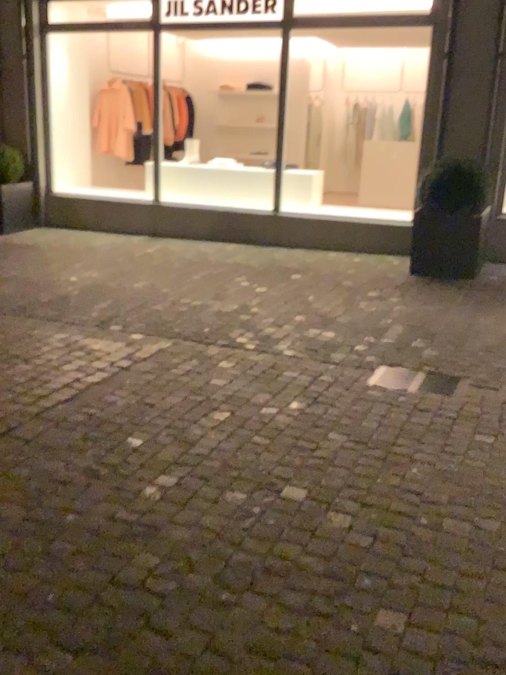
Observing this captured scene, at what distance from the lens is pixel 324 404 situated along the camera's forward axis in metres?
3.73

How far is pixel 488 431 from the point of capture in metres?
3.45

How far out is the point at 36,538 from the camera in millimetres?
2466

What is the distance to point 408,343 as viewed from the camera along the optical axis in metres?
4.80

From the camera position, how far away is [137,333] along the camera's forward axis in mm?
4834

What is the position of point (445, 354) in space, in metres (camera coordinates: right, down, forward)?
(1.23, 0.11, 4.61)

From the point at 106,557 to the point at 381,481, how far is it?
1151 millimetres

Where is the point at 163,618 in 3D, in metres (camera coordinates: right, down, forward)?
(-0.26, 0.82, 2.10)

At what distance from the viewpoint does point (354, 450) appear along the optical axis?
125 inches

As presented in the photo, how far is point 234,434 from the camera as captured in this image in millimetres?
3332

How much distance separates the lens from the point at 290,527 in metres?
2.56

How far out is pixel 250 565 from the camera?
2.35 metres

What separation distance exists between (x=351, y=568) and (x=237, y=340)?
2.57m

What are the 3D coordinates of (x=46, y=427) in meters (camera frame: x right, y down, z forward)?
(-0.96, 0.42, 3.33)

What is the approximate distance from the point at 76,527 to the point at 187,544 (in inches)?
16.0
